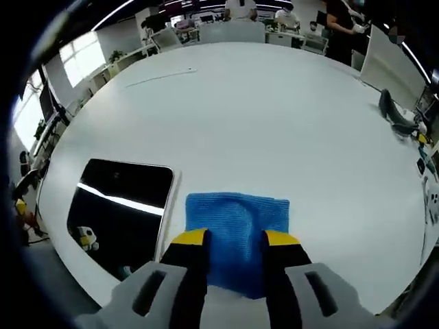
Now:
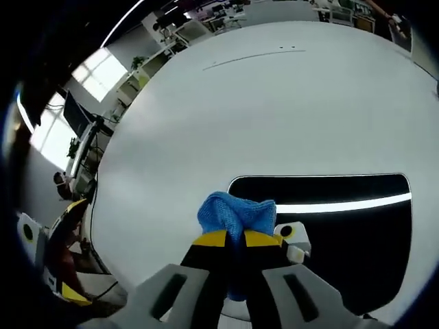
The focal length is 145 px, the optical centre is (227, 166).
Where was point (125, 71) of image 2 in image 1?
[103, 62]
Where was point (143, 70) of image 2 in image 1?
[117, 65]
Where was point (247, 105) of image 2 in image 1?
[119, 118]
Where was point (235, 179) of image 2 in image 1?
[91, 159]
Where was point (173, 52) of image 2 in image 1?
[148, 54]
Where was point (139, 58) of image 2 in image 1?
[118, 52]
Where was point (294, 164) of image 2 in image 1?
[111, 153]
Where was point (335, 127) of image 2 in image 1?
[145, 131]
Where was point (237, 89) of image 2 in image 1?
[125, 106]
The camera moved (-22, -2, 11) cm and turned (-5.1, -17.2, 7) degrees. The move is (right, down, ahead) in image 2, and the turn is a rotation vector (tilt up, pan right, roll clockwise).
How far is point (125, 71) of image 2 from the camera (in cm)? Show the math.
Match in image 1: (103, 62)
Lens distortion: too large to triangulate
Estimated depth ≈ 304.1 cm
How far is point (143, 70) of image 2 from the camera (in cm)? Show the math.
Match in image 1: (117, 65)
Lens distortion: too large to triangulate
Estimated depth ≈ 250.5 cm
